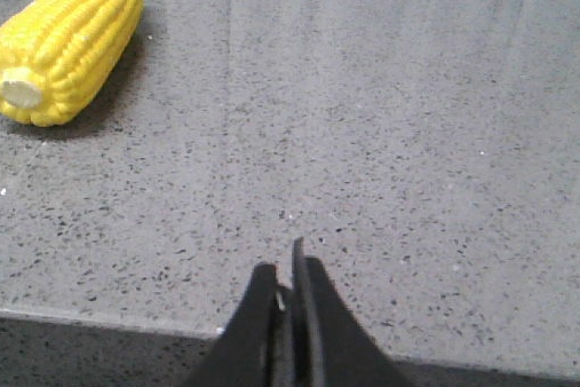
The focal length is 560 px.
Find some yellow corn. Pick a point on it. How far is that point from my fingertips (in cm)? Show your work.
Where the fingertips would meet: at (293, 305), depth: about 11.7 cm
Yellow corn: at (47, 61), depth: about 24.8 cm
Forward = object depth - fingertip depth = 24.8 - 11.7 = 13.1 cm
Right of the fingertips: about -10.4 cm
Down from the fingertips: about -7.1 cm
Total distance = sqrt(forward^2 + right^2 + down^2) = sqrt(13.1^2 + (-10.4)^2 + (-7.1)^2) = 18.2 cm
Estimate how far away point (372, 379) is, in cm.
7.2
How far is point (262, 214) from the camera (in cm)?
23.0
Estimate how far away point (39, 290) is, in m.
0.188
